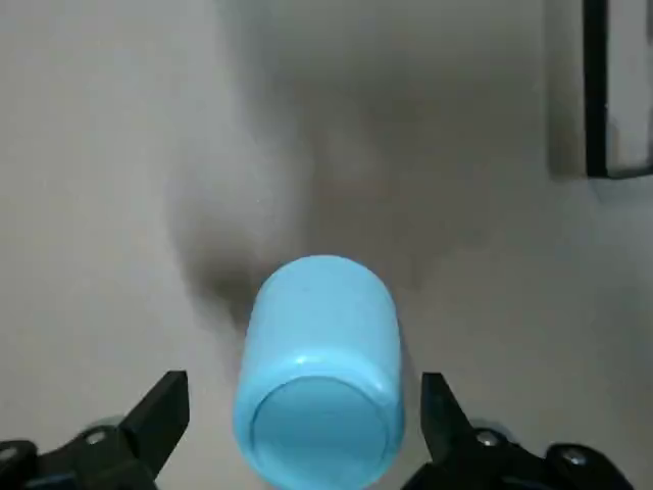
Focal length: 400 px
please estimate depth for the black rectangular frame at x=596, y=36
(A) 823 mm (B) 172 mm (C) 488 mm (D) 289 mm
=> B
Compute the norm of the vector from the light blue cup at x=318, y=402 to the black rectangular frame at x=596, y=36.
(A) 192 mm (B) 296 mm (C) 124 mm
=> A
